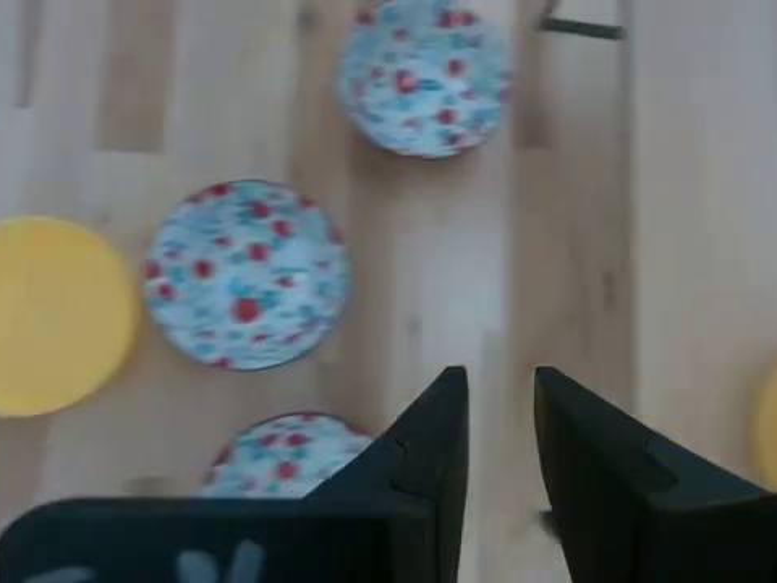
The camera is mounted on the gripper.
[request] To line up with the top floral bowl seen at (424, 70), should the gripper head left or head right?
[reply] left
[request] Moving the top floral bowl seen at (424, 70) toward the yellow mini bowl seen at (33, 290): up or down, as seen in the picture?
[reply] down
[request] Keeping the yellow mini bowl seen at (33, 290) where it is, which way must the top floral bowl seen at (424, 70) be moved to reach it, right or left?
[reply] left
